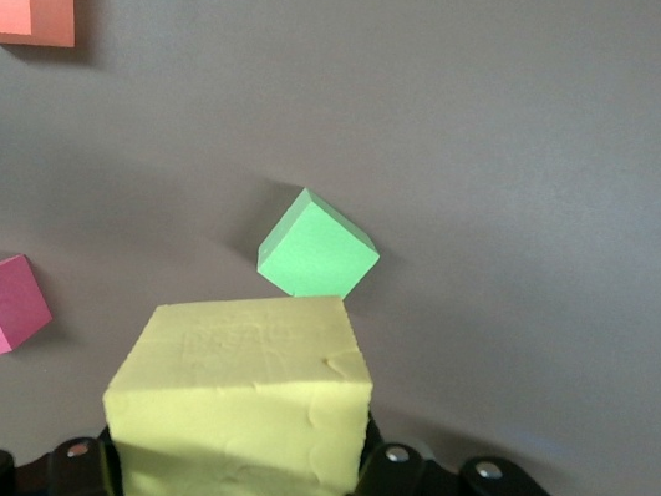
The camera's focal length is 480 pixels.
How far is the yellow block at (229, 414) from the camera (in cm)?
11.4
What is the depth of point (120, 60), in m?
0.351
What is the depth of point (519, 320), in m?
0.389
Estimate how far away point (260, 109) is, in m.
0.357
